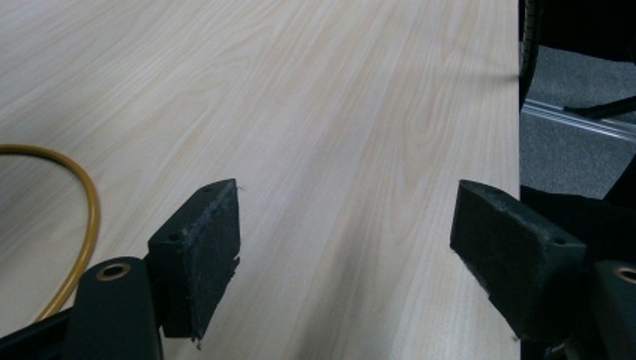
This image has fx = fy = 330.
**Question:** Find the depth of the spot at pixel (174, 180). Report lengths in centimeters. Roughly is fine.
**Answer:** Somewhere near 21 centimeters.

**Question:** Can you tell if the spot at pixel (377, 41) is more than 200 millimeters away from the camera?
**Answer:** Yep

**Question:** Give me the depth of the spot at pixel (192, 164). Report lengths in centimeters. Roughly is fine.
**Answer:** Around 22 centimeters.

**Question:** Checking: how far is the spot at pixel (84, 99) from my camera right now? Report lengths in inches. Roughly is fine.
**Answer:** 10 inches, roughly.

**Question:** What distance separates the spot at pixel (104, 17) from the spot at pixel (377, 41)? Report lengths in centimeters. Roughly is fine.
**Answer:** Just about 27 centimeters.

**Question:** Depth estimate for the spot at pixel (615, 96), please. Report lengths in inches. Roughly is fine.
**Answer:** Maybe 52 inches.

